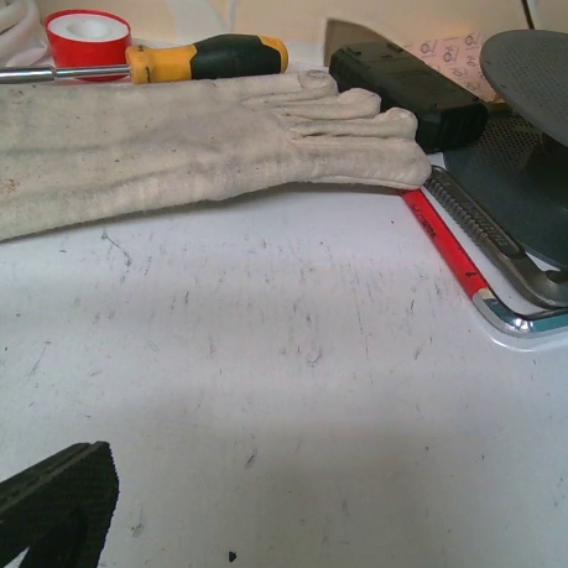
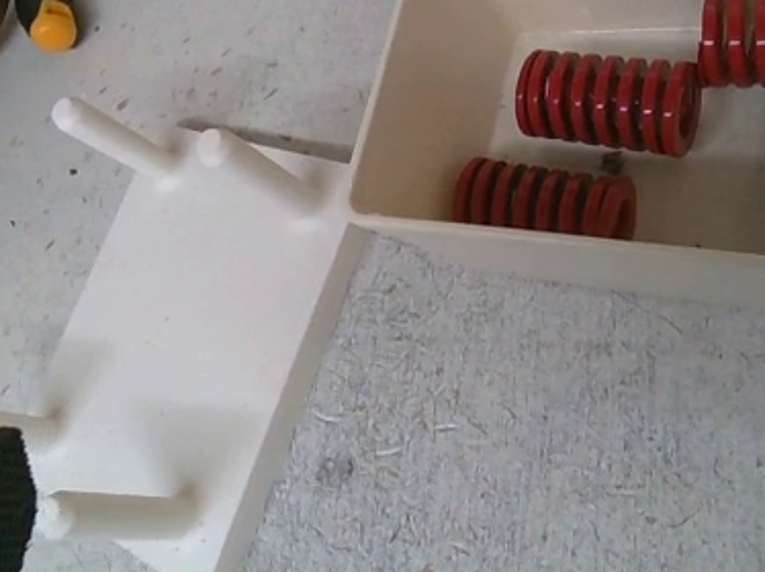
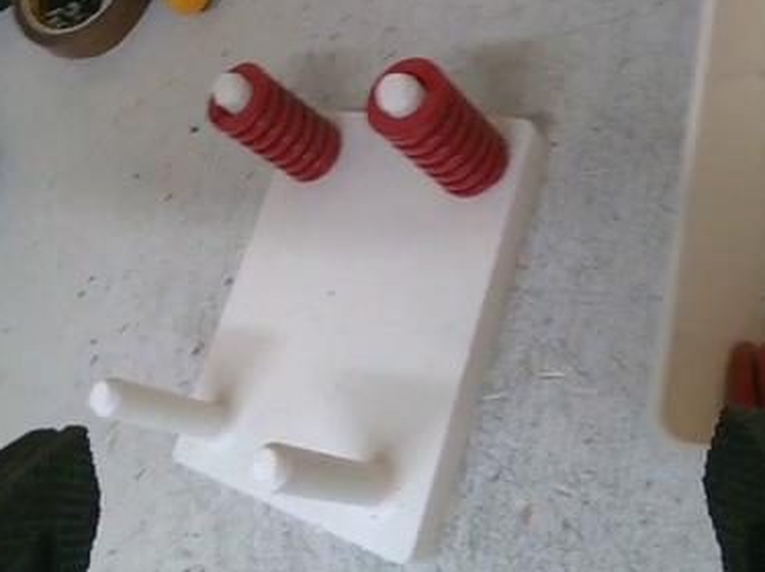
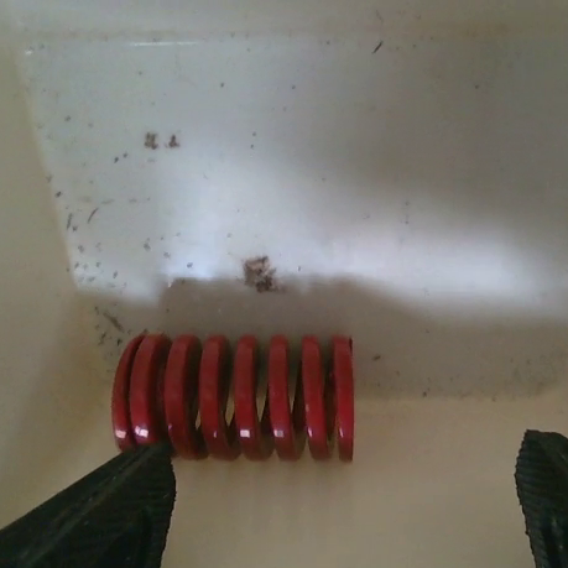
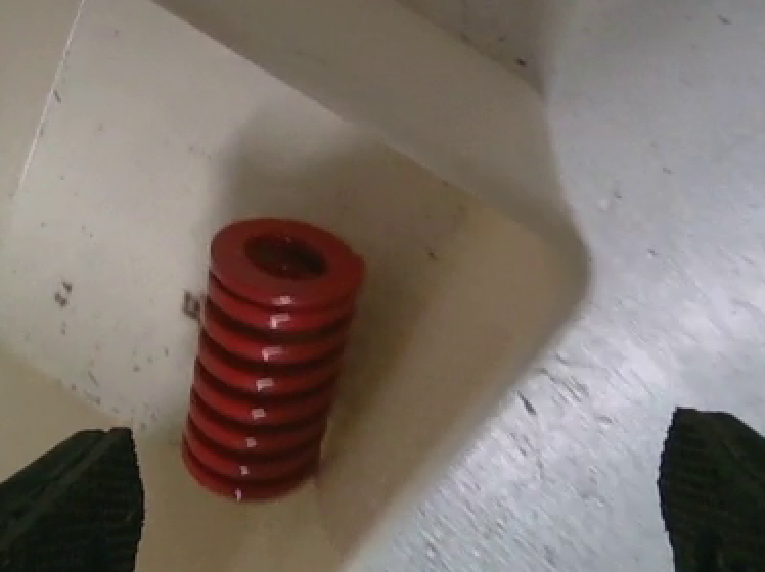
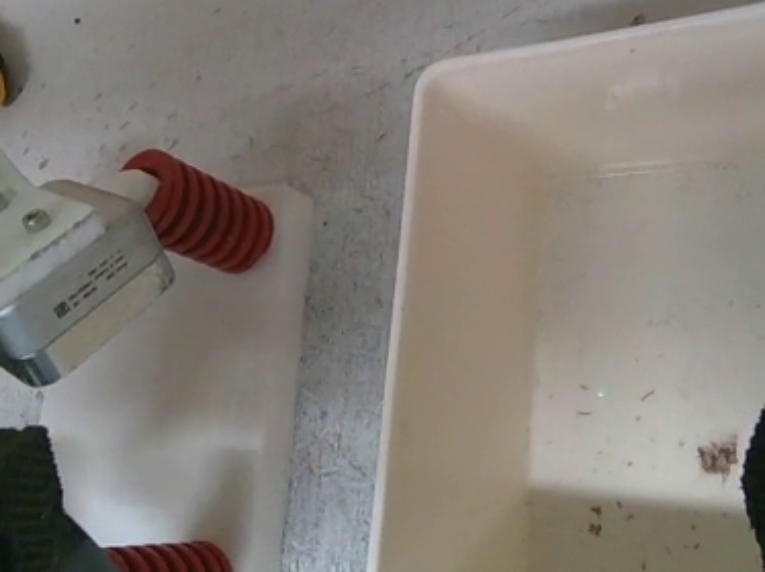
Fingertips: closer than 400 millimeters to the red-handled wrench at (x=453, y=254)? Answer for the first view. yep
